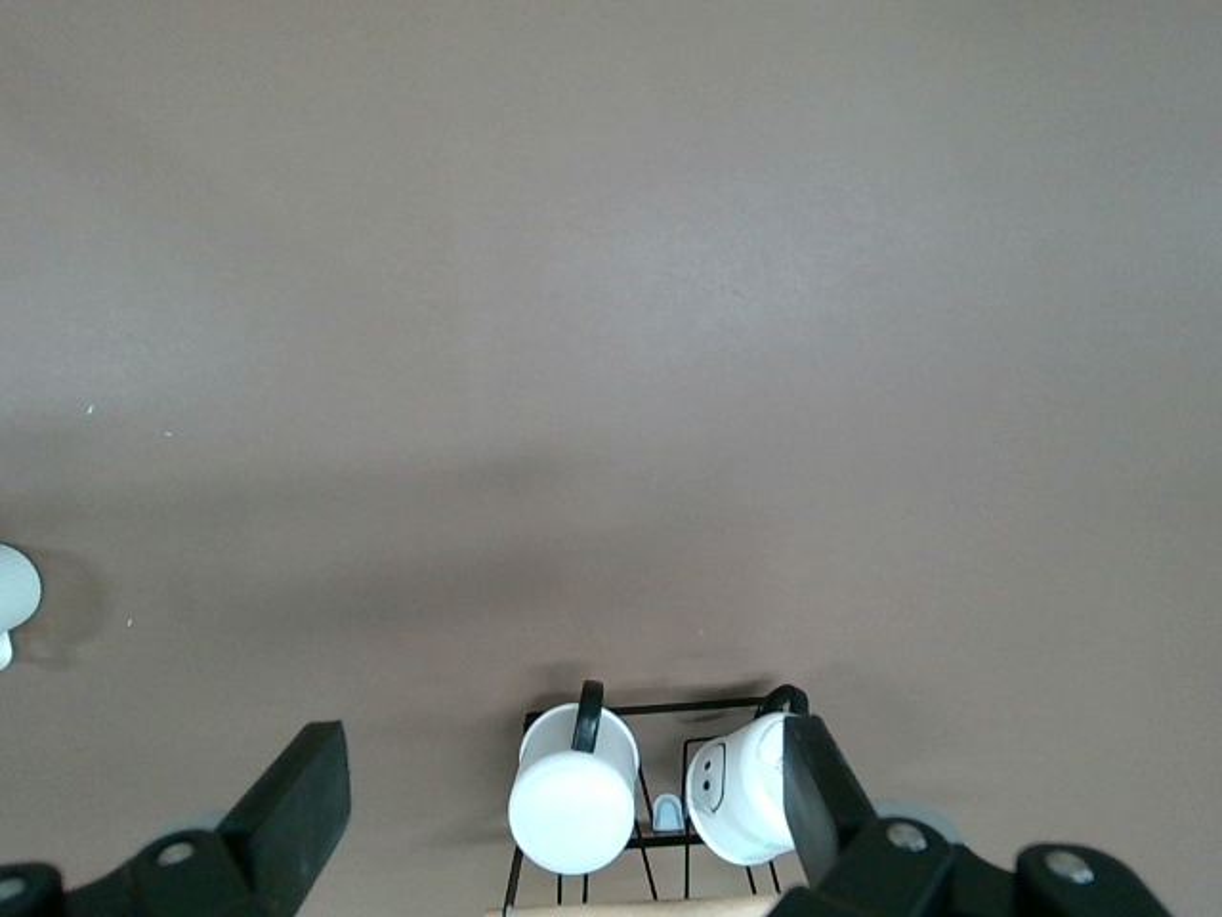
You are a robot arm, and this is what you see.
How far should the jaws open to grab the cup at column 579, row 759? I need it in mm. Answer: Around 81 millimetres.
